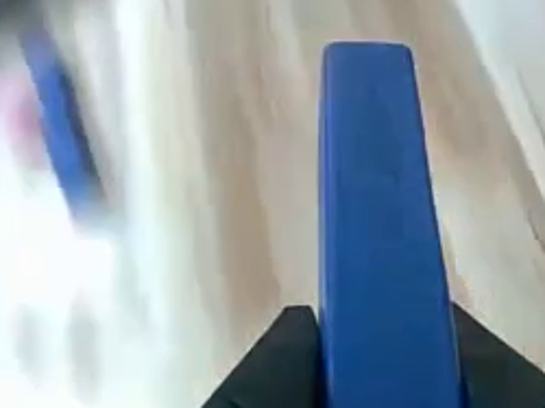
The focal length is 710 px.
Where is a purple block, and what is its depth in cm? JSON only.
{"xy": [380, 324], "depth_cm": 8.3}
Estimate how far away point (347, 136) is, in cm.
10.2
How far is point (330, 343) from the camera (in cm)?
8.1
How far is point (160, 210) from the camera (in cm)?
42.7
